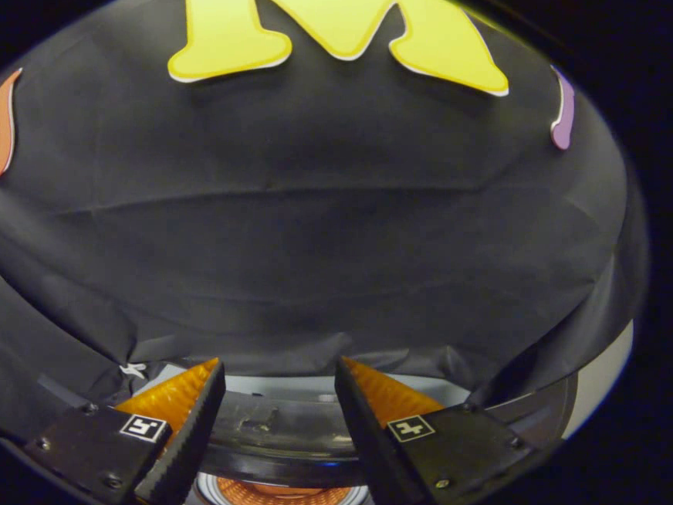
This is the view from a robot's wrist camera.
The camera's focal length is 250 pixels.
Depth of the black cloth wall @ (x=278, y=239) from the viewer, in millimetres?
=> I'd estimate 361 millimetres.
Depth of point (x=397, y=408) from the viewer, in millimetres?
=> I'd estimate 89 millimetres.
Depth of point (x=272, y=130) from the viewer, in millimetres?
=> I'd estimate 238 millimetres.
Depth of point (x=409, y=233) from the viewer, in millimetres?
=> I'd estimate 376 millimetres.
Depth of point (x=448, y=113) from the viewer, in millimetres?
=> I'd estimate 234 millimetres.
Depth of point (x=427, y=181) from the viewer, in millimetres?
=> I'd estimate 310 millimetres.
